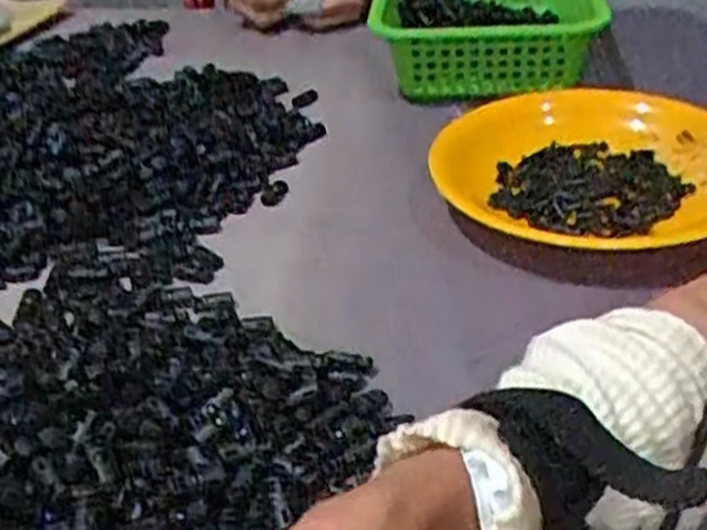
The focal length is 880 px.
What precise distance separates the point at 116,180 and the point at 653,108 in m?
0.43

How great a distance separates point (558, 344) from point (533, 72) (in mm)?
569

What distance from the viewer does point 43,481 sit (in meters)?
0.42

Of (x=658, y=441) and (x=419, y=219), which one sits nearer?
(x=658, y=441)

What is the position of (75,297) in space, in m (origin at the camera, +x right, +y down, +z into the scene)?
(-0.186, 0.022, 0.601)

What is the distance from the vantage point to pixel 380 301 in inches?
23.56

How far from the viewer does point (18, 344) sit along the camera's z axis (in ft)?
1.80

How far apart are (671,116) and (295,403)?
42.1cm

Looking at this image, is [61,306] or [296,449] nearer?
[296,449]

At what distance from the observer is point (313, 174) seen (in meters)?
0.77

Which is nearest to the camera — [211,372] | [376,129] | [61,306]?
[211,372]

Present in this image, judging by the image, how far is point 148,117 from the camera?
741mm

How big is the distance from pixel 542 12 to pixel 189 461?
769 millimetres

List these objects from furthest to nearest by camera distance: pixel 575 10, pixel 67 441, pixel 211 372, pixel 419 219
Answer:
pixel 575 10
pixel 419 219
pixel 211 372
pixel 67 441

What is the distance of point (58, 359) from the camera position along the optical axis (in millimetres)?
508

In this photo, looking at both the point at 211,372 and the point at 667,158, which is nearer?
the point at 211,372

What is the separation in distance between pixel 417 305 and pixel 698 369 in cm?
29.5

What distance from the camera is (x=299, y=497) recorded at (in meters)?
0.43

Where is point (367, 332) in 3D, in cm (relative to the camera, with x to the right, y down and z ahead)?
(0.9, 4.5, 58.4)

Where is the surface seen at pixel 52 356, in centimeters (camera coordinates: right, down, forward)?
(-17.1, 5.2, 51.1)

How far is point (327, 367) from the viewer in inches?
20.28

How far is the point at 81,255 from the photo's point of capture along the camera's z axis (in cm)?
64.6

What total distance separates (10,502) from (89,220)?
30.3 cm
